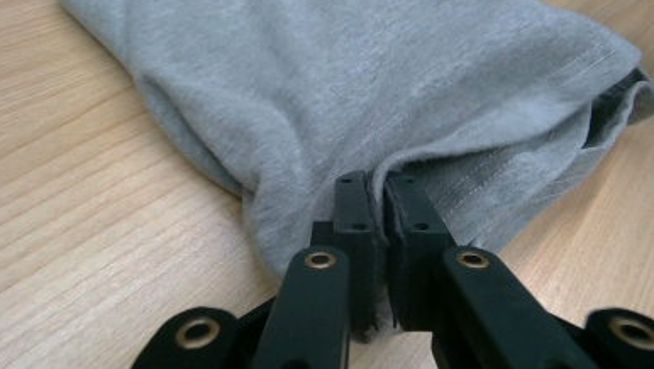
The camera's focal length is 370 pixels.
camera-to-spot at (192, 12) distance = 0.161m
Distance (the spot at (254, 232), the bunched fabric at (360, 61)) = 0.084m
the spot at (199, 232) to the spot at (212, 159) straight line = 0.026m
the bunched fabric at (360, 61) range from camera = 0.149m
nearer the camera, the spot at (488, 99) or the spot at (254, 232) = the spot at (254, 232)
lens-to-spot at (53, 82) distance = 0.150m
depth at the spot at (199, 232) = 0.128m
